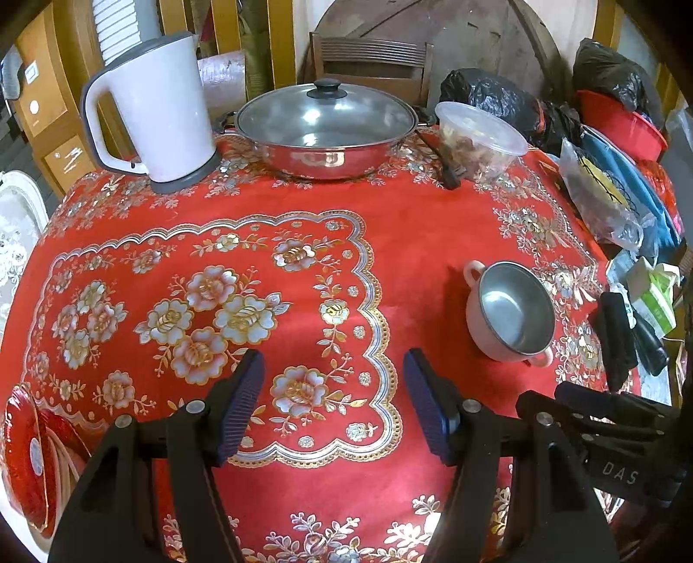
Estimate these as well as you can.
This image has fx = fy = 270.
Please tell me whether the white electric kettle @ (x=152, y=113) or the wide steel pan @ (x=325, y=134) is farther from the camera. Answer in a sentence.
The farther one is the wide steel pan.
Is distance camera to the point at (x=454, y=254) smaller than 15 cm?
no
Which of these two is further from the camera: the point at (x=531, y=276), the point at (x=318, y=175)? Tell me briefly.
Probably the point at (x=318, y=175).
